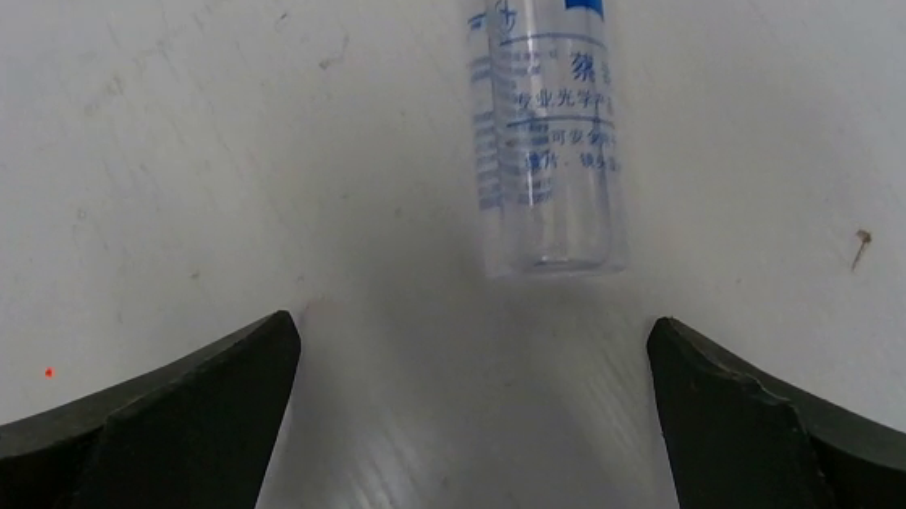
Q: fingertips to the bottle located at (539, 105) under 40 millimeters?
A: no
